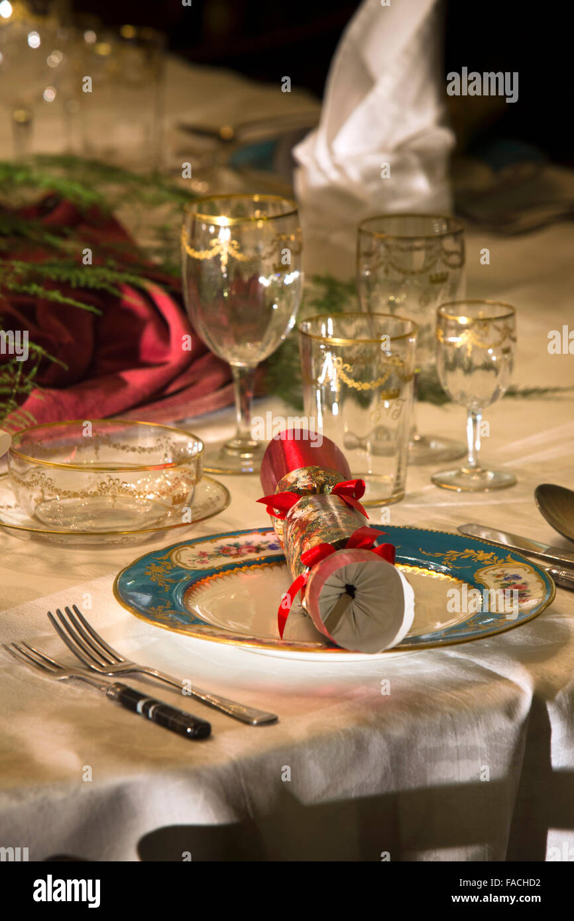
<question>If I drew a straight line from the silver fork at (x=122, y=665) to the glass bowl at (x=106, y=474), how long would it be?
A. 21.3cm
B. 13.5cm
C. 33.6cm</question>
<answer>A.</answer>
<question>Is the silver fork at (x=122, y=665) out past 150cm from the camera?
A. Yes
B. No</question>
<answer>B.</answer>
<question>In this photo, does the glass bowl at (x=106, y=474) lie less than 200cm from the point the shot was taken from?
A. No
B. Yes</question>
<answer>B.</answer>
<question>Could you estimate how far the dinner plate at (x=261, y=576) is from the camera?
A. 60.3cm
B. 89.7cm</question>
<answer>B.</answer>
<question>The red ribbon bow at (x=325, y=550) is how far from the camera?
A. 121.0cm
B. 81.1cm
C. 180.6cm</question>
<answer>B.</answer>
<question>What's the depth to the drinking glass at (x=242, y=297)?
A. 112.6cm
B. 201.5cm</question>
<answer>A.</answer>
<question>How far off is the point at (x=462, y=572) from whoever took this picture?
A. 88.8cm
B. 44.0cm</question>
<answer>A.</answer>
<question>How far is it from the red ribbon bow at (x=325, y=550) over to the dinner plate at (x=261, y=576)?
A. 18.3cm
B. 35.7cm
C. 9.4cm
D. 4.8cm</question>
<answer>C.</answer>
